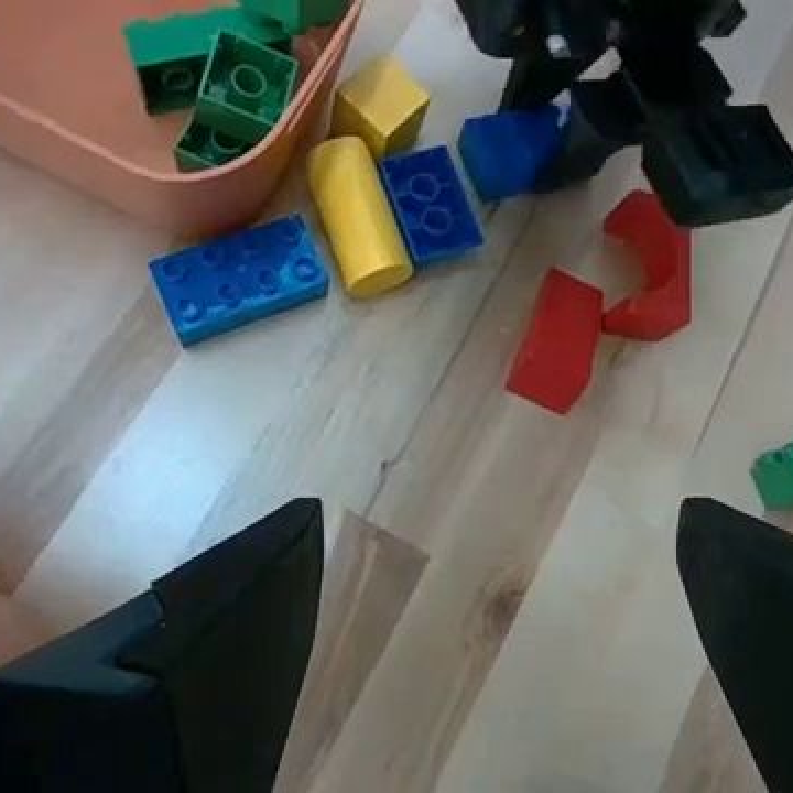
In the displayed image, does the green block at pixel (x=250, y=73) lie down or up relative to the small blue block at pixel (x=245, y=276)?
A) up
B) down
A
If only the gripper can move, must it move right to line up with the yellow cylinder?
A) No
B) Yes
A
Does the gripper lie to the left of the small blue block at pixel (x=245, y=276)?
A) No
B) Yes
A
Moving the gripper left: does that take it toward the green block at pixel (x=250, y=73)?
A) No
B) Yes
B
Quick check: if the gripper pushes 3 inches straight ahead, do the fingertips go beyond the yellow cylinder?
A) No
B) Yes
A
Compared with the yellow cylinder, is the green block at pixel (x=250, y=73) down or up in the picture?
A) down
B) up
B
